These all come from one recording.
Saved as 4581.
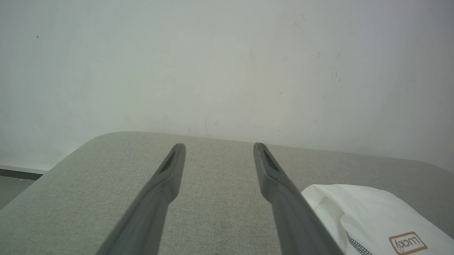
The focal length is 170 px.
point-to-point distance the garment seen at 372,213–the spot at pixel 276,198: 26 cm
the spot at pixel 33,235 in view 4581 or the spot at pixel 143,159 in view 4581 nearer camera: the spot at pixel 33,235 in view 4581
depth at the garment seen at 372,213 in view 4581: 23 cm
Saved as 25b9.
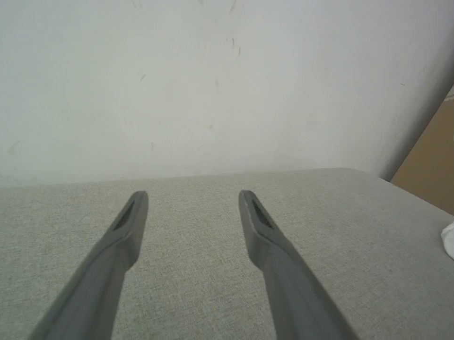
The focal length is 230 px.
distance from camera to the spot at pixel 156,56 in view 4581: 53 cm
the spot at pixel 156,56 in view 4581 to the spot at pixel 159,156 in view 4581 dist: 32 cm
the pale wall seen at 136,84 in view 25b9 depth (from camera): 38 cm
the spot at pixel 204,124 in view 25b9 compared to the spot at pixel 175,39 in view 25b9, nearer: the spot at pixel 175,39 in view 25b9
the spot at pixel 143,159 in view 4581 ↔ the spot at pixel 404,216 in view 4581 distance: 44 cm
